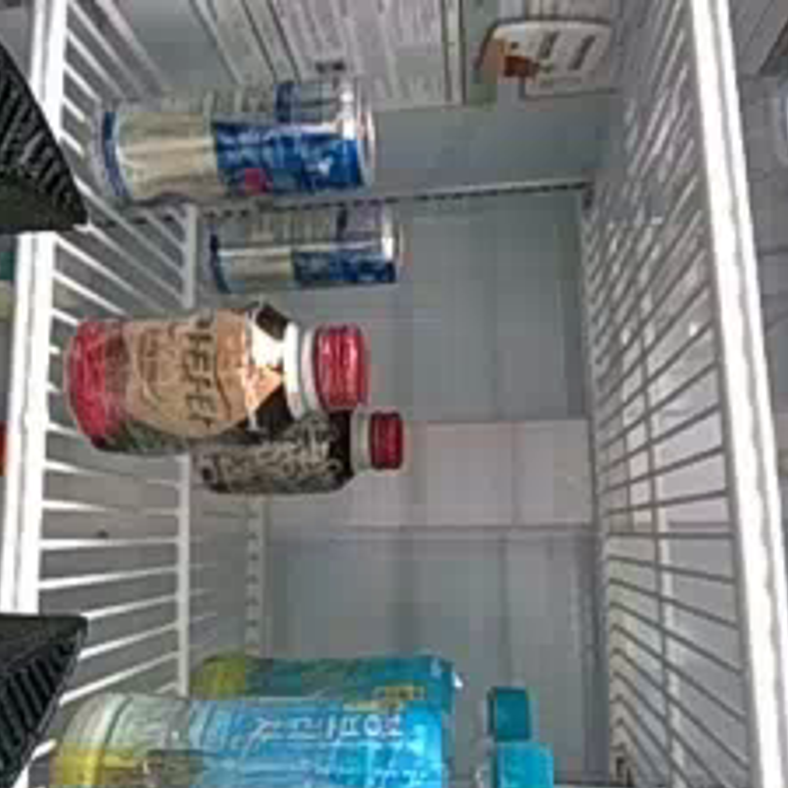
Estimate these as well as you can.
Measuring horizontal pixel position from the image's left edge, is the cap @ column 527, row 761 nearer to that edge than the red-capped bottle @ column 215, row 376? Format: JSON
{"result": "no"}
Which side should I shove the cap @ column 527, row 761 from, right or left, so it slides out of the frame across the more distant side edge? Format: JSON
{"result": "right"}
